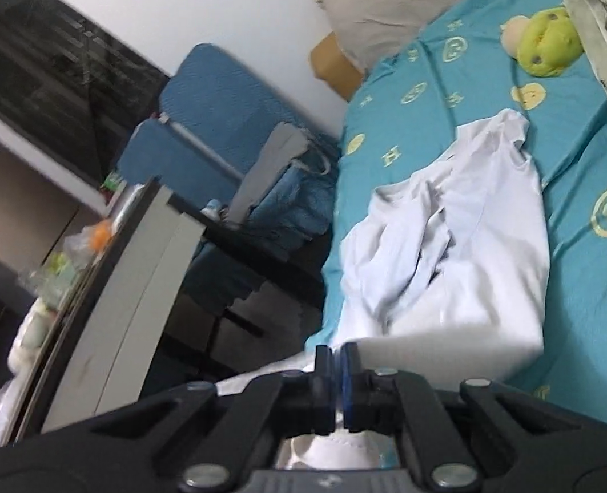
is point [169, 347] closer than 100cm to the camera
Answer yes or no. No.
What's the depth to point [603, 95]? 0.448m.
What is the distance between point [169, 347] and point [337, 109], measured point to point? 1.216m.
